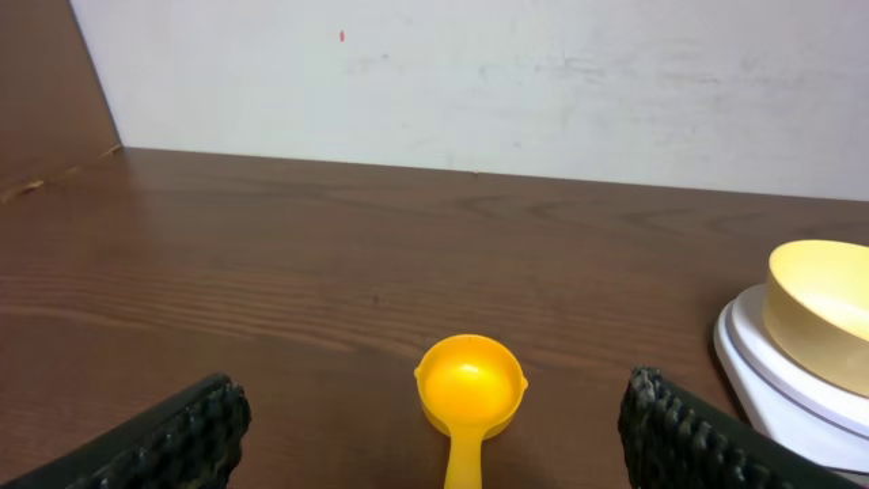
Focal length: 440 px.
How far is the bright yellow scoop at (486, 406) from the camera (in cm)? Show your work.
Physical size ~ 5.5 cm
Endpoints: (431, 421), (521, 397)
Size in pixels = sqrt((521 - 431)**2 + (421 - 397)**2) = 93 px
Depth = focal length * physical size / size in pixels = 440 * 5.5 / 93 = 26.0 cm
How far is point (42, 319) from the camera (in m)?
0.340
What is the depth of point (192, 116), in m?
0.608
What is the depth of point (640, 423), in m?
0.084
